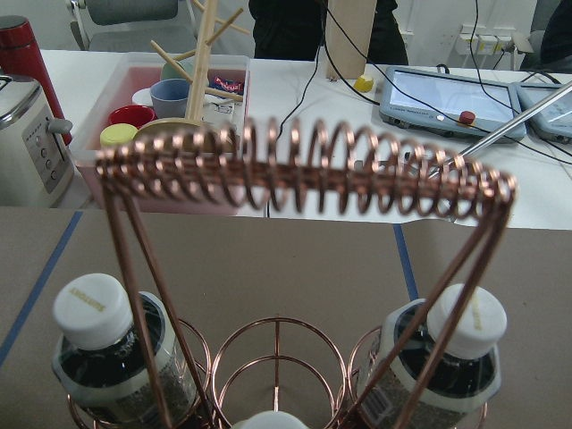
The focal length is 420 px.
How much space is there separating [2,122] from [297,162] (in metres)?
0.57

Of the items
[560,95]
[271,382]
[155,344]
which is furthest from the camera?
[560,95]

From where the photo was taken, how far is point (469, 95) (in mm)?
929

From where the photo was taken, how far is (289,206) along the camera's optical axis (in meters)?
0.69

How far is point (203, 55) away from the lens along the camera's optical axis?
2.242ft

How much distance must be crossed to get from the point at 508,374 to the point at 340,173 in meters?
0.39

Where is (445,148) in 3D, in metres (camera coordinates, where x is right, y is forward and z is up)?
(0.316, 0.827, 0.135)

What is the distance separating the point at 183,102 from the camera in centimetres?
65.7

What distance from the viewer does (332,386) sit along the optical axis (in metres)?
0.38

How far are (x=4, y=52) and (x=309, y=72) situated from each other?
2.130 feet

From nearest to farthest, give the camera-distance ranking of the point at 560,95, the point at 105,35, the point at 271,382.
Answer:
the point at 271,382, the point at 560,95, the point at 105,35

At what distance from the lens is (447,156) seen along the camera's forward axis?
8.6cm

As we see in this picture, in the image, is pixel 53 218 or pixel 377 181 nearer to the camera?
pixel 377 181

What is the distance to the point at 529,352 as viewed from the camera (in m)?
0.41

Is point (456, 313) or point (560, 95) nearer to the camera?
point (456, 313)

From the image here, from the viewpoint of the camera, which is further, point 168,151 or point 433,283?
point 433,283

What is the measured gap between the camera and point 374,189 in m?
0.09

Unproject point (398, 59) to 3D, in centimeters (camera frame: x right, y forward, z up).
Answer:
(33.1, 123.2, 46.7)

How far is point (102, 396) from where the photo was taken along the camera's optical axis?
7.54 inches

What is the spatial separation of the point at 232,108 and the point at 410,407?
62.1cm

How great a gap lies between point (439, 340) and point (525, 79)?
1134 mm

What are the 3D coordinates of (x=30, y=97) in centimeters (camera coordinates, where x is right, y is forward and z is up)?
(-34.7, 56.2, 16.2)

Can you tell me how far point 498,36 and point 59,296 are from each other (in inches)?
104.74
